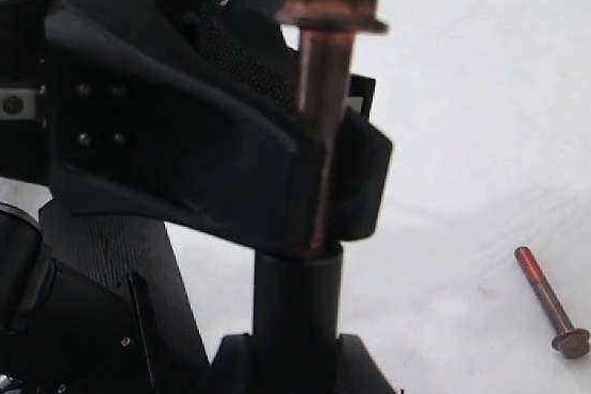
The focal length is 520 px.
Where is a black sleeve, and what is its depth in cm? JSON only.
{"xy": [296, 317], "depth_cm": 9.9}
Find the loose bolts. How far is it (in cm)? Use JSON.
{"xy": [552, 306], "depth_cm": 30.5}
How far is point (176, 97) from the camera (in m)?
0.094
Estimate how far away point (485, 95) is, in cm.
42.0
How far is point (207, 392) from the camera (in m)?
0.087
